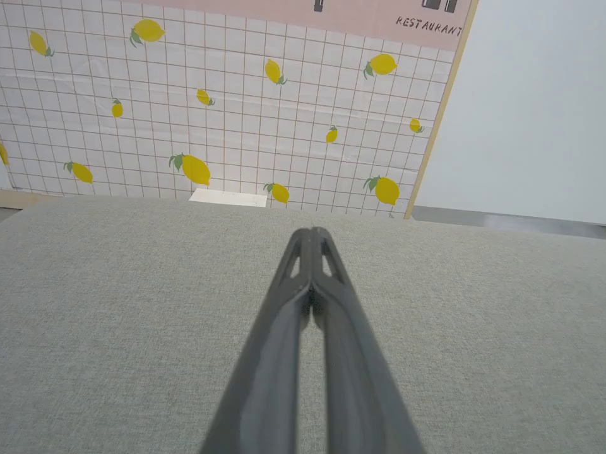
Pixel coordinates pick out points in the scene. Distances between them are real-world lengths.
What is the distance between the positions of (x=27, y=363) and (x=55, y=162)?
3.046 feet

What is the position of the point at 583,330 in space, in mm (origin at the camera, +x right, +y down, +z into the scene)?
(274, 102, 296)

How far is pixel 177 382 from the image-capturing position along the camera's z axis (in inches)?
8.23

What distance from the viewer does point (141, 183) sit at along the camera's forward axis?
36.85 inches

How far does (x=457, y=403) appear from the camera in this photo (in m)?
0.22

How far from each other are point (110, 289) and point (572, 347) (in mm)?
419

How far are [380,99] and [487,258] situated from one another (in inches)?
23.20

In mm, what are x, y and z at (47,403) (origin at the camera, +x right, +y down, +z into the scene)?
(-160, 111, 186)

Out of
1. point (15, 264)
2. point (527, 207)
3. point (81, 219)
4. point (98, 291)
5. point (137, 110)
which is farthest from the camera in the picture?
point (527, 207)

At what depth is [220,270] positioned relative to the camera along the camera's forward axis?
30.8 centimetres

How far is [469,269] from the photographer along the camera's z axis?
0.36 meters

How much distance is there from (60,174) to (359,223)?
0.96 m

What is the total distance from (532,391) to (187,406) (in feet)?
0.83

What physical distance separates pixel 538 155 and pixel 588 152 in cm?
19.7

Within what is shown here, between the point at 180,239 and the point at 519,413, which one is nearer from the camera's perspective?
the point at 519,413

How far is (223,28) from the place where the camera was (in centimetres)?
72.7

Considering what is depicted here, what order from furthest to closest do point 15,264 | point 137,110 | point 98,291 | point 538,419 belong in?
point 137,110 > point 15,264 > point 98,291 > point 538,419

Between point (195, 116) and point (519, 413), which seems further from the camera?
point (195, 116)

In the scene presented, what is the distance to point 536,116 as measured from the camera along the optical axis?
1.02 metres

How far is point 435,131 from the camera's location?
88.4 cm

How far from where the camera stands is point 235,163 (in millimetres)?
913

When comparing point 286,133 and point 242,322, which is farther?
point 286,133

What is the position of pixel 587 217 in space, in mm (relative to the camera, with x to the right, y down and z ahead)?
(1183, -40, 1253)
